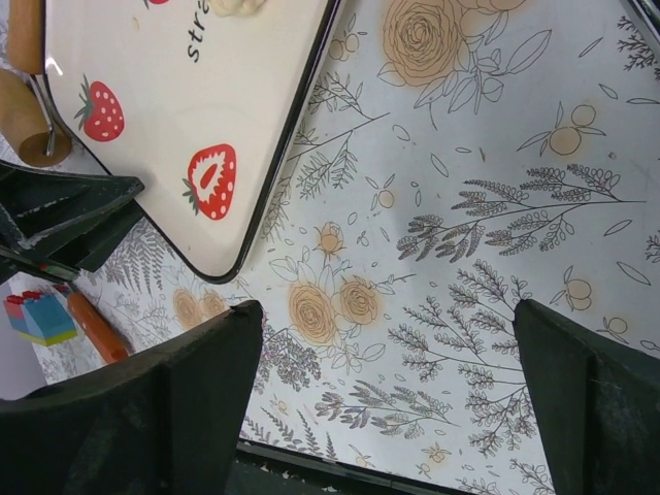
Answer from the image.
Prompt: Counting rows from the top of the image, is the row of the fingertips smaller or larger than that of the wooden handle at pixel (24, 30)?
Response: Larger

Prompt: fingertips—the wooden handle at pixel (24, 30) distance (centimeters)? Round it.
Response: 39 centimeters

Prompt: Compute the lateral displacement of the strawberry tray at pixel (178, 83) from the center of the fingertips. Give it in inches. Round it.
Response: Left: 5 inches

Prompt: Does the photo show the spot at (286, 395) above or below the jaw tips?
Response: Below

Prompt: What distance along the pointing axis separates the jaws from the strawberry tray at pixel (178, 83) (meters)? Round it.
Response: 0.19 meters

